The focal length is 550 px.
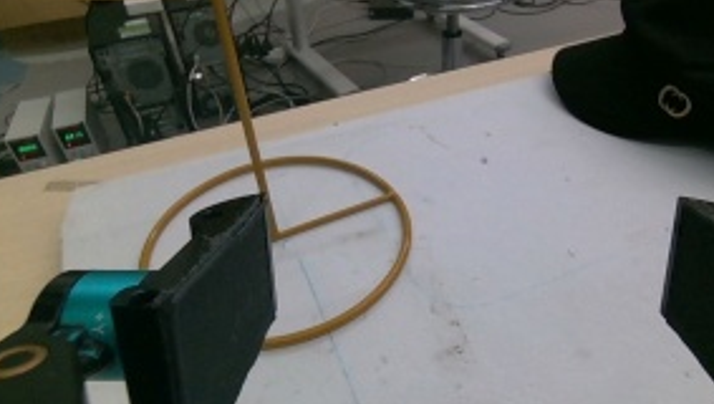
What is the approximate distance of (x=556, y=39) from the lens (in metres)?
1.97

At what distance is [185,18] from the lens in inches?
61.10

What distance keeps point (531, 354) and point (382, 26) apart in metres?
2.06

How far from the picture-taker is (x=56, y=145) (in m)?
1.55

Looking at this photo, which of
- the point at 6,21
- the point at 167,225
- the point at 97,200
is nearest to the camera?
the point at 167,225

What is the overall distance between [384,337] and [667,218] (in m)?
0.19

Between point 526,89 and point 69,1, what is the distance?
2.20 metres

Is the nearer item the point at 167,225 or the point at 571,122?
the point at 167,225

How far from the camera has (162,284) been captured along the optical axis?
7.5 centimetres

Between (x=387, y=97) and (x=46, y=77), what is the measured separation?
2.00 metres

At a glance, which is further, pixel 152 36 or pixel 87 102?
pixel 87 102

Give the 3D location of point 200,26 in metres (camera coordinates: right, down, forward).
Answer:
(-0.429, -0.488, 1.578)

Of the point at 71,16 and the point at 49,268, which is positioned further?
the point at 71,16

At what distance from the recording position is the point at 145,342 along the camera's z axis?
7.1 cm

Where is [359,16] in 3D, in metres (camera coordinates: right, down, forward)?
(0.017, -0.760, 2.256)

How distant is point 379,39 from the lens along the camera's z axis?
6.805 ft

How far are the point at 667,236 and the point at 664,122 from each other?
0.11 m

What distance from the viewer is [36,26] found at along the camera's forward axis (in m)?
2.35

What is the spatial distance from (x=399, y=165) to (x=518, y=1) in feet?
7.06

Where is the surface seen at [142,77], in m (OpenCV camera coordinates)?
(-0.523, -0.309, 1.414)

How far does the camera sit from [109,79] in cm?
139.7

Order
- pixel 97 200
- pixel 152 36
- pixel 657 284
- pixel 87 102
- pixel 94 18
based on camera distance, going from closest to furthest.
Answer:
pixel 657 284 → pixel 97 200 → pixel 152 36 → pixel 94 18 → pixel 87 102

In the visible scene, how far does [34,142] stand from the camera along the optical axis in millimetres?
1483
